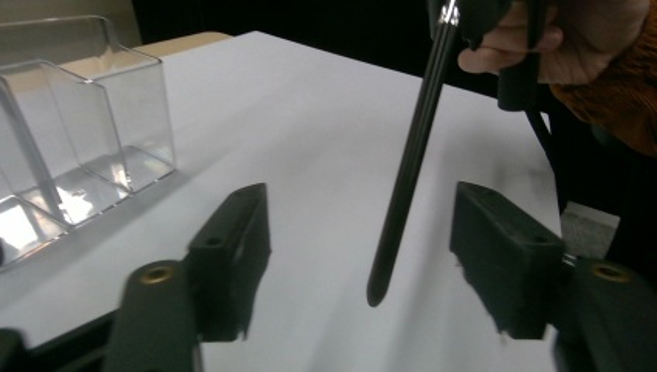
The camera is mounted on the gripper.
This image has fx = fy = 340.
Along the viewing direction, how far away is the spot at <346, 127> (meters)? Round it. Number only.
0.36

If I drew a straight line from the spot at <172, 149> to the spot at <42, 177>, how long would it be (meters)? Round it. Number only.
0.09

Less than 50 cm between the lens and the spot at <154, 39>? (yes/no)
No.

